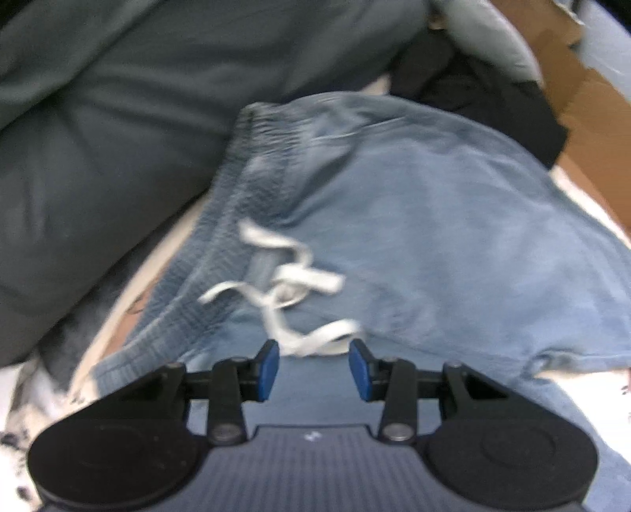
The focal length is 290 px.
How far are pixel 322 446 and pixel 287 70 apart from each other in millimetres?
281

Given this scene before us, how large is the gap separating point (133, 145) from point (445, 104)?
312mm

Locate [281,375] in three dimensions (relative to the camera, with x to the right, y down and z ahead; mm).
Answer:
(-21, 73, 206)

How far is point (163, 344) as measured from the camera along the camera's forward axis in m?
0.193

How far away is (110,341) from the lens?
0.738ft

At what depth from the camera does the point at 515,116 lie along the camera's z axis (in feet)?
0.820

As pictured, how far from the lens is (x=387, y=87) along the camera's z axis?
26.8cm

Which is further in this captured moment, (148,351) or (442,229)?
(442,229)

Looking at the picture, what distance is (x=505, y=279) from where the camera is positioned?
8.83 inches

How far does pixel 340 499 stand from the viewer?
1.59 inches

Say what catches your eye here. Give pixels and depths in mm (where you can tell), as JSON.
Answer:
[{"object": "blue denim trousers", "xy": [434, 220], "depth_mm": 245}, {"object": "dark grey-green cushion", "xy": [98, 138], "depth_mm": 149}, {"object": "brown cardboard", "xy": [583, 110]}, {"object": "black garment", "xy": [492, 94], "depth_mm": 247}, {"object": "white drawstring", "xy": [292, 291], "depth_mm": 220}]

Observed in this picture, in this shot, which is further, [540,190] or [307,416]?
[540,190]

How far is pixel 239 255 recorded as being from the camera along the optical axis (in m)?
0.222

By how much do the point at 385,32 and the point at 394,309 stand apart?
11.80 inches

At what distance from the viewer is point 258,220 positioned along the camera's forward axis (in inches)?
9.02

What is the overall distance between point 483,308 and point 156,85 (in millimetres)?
308

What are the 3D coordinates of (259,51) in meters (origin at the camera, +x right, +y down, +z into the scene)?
(-0.043, -0.192, 0.192)

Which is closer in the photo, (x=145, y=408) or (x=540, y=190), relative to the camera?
(x=145, y=408)
